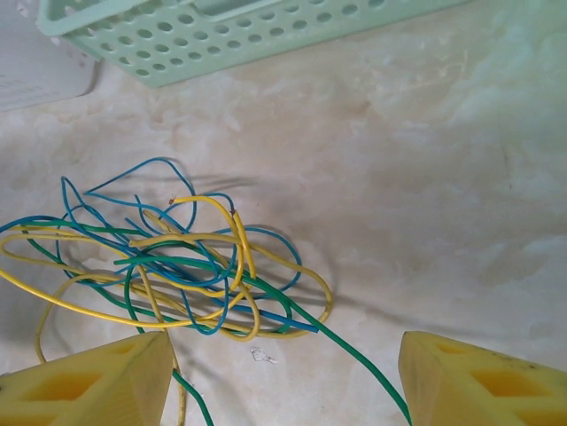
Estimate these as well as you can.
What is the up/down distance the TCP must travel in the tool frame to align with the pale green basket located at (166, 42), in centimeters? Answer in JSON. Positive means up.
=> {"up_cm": 7.7}
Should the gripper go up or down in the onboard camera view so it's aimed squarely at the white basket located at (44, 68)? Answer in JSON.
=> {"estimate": "up"}
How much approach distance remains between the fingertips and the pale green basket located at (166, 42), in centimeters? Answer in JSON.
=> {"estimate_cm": 17.6}
